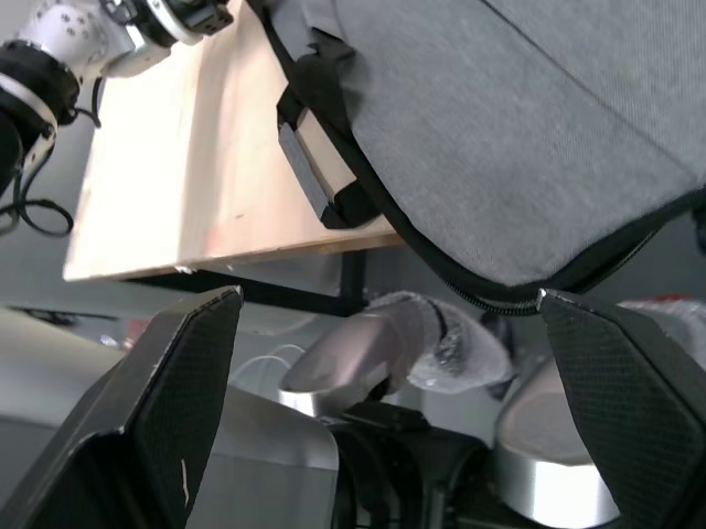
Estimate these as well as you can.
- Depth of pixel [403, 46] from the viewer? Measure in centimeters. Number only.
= 25
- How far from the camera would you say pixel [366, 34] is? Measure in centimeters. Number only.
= 26
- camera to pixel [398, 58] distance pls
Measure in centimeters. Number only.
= 25
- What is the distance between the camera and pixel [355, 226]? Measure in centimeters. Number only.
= 26
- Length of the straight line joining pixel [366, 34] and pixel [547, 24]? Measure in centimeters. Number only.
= 11
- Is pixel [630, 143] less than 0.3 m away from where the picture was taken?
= Yes.
